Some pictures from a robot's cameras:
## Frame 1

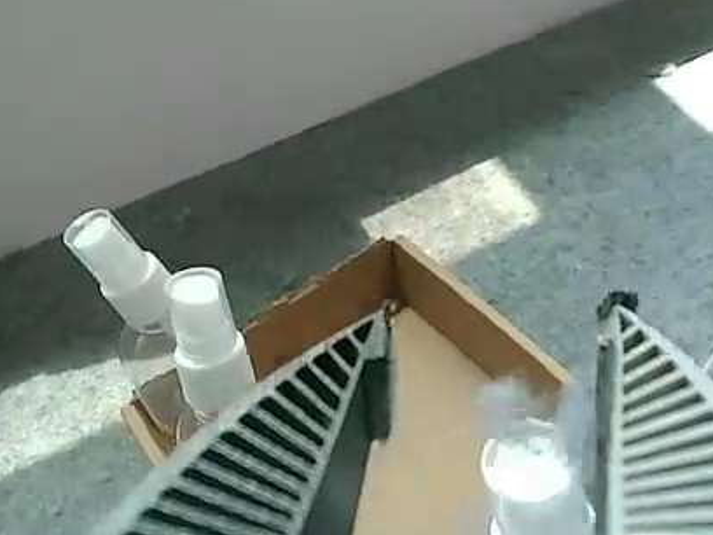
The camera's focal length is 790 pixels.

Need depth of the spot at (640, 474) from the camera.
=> That's 9.0cm.
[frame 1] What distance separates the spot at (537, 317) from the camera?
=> Somewhere near 40.2cm.
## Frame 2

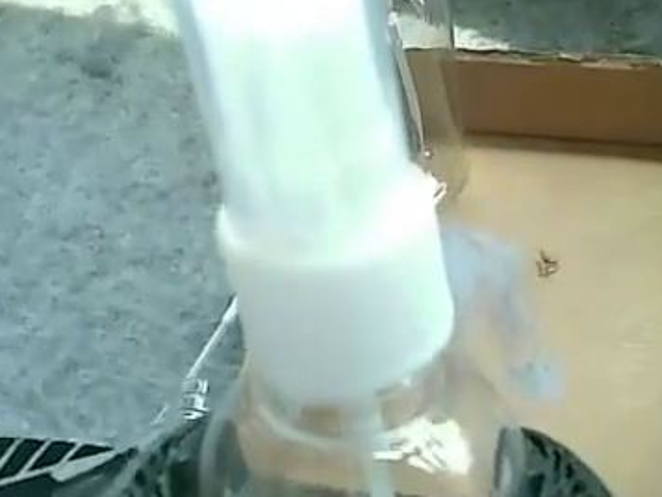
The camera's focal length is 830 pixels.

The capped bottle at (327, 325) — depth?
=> Roughly 9.3cm.
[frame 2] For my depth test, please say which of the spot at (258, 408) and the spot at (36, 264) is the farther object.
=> the spot at (36, 264)
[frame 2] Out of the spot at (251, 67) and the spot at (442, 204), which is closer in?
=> The spot at (251, 67), by the look of it.
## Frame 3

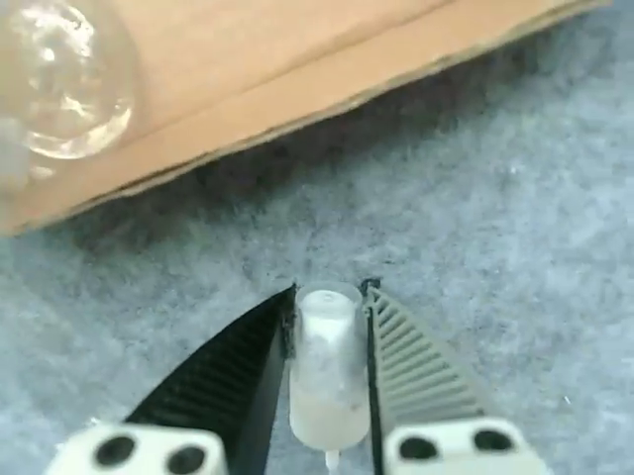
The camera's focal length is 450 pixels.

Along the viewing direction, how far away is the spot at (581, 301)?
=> I'd estimate 11.8cm.
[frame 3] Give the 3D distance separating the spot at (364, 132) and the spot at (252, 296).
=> 5.5cm
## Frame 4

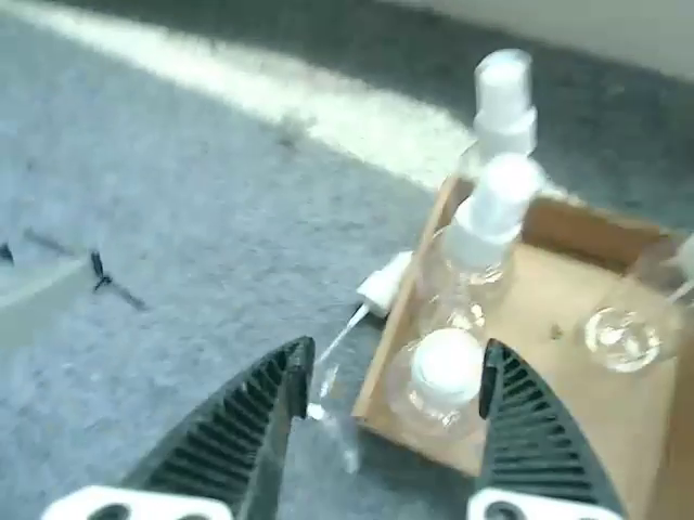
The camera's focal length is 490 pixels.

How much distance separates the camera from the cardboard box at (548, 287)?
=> The camera is 28.8cm from the cardboard box at (548, 287).
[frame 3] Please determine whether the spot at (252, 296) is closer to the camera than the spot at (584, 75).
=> No
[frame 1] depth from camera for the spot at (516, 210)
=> Maybe 45.9cm.
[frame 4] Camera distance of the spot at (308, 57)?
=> It's about 40.2cm away.
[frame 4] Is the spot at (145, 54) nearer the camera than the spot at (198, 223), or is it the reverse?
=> The spot at (198, 223).
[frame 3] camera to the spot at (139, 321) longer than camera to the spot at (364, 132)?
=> Yes
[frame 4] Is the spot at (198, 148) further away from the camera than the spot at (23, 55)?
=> No
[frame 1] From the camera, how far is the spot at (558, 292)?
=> Around 41.1cm.
